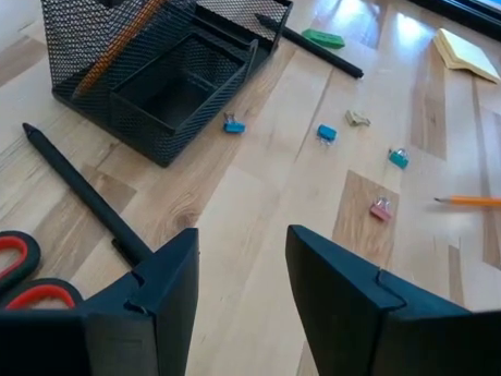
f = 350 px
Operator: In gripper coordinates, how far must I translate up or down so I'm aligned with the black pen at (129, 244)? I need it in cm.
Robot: Down 4.7 centimetres
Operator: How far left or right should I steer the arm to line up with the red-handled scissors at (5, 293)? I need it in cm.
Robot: Left 11.2 centimetres
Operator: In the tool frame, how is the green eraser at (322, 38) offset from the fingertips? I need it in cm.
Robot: Right 11.6 centimetres, up 7.4 centimetres, forward 34.2 centimetres
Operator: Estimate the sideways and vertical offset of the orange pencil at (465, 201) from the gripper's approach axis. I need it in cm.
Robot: Right 20.7 centimetres, down 6.2 centimetres
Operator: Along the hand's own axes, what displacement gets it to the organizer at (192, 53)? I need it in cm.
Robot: Left 2.8 centimetres, up 5.6 centimetres, forward 22.2 centimetres
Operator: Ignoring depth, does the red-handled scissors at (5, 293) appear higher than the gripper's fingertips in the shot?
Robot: No
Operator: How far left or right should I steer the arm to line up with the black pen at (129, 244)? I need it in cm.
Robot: Left 5.8 centimetres
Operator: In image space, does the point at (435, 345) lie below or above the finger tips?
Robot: Below
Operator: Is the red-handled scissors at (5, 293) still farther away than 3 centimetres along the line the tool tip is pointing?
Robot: Yes
